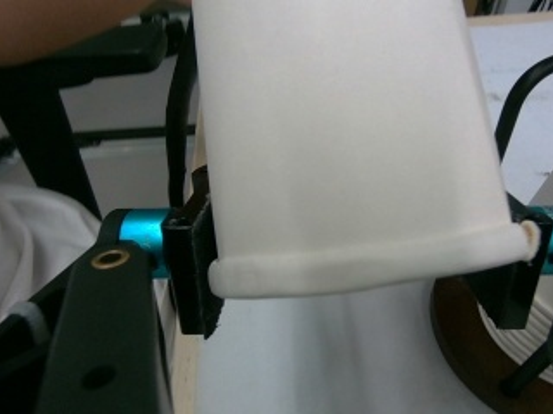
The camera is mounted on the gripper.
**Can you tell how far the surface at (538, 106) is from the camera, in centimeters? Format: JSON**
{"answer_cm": 33.8}

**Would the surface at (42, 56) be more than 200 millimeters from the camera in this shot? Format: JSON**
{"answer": true}

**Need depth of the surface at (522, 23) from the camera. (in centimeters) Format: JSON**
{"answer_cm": 49.4}

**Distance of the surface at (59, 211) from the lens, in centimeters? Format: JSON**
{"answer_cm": 30.9}

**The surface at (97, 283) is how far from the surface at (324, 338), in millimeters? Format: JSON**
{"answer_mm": 150}

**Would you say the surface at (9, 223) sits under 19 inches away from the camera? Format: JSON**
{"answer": true}

